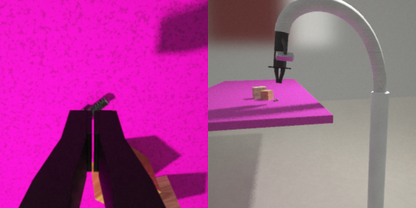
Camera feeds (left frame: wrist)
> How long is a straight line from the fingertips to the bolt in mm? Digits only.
91
